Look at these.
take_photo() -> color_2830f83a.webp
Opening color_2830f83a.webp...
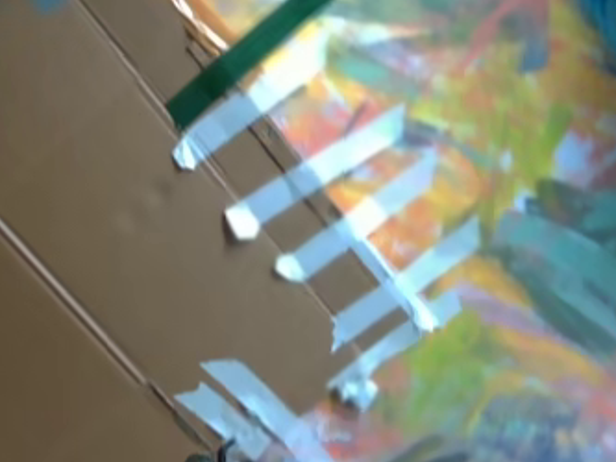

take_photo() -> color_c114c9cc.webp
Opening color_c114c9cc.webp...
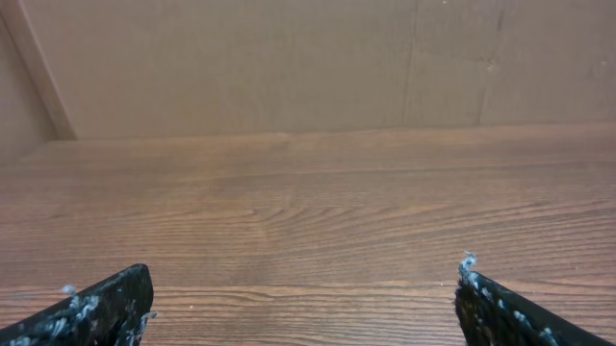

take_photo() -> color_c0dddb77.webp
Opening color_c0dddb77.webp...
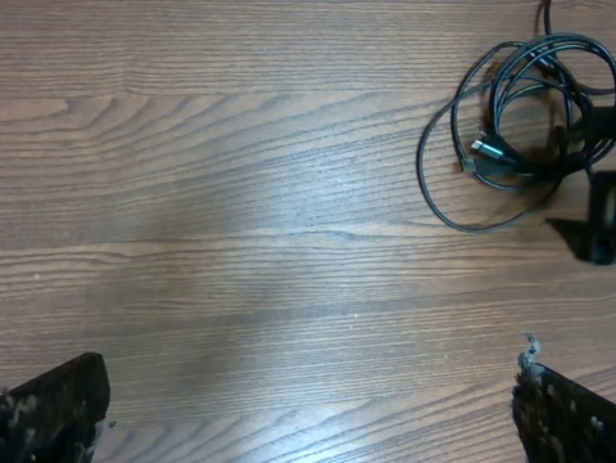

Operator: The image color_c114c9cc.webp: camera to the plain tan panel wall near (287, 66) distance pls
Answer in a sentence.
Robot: The range from the camera to the plain tan panel wall near (287, 66) is 568 mm.
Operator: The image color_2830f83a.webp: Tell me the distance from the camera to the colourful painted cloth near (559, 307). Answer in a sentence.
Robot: The camera depth at the colourful painted cloth near (559, 307) is 1142 mm.
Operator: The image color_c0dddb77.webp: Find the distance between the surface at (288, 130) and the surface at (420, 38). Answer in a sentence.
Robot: The distance separating the surface at (288, 130) and the surface at (420, 38) is roughly 153 mm.
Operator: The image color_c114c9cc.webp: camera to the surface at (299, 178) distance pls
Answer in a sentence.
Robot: Relative to the camera, the surface at (299, 178) sits at a depth of 471 mm.
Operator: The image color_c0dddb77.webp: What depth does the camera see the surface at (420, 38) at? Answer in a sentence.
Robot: The camera sees the surface at (420, 38) at a depth of 388 mm.
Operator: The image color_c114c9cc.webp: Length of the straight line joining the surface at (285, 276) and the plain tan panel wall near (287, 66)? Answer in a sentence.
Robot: distance from the surface at (285, 276) to the plain tan panel wall near (287, 66) is roughly 393 mm
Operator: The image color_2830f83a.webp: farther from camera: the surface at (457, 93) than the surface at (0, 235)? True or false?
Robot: True.
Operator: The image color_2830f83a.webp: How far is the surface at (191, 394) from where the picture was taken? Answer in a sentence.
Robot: The picture puts the surface at (191, 394) at a depth of 972 mm.
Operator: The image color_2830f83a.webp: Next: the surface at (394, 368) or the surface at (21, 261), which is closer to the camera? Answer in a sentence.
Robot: Depth-wise, of the surface at (394, 368) and the surface at (21, 261), the nearer is the surface at (21, 261).
